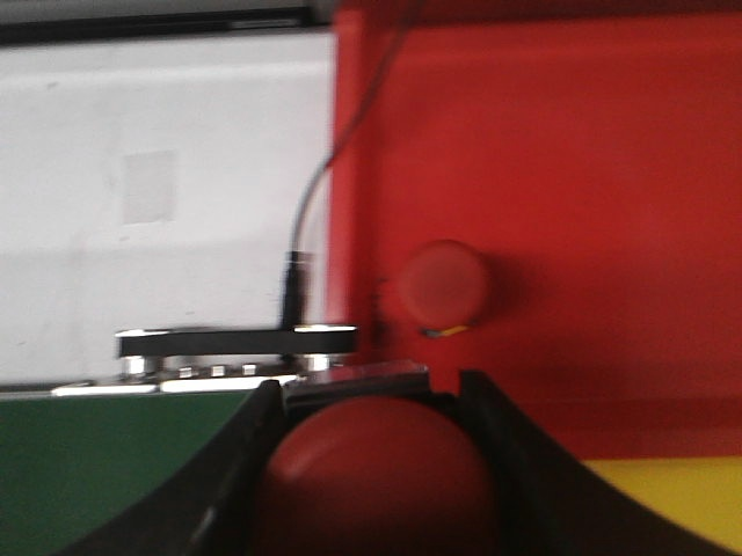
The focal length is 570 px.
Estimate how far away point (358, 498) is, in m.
0.084
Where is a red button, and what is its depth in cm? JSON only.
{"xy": [376, 475], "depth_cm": 8.5}
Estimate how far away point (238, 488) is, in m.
0.076
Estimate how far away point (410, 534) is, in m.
0.083
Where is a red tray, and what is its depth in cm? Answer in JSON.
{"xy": [603, 173], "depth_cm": 31.0}
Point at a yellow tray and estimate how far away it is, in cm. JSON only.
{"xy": [678, 498], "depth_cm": 29.0}
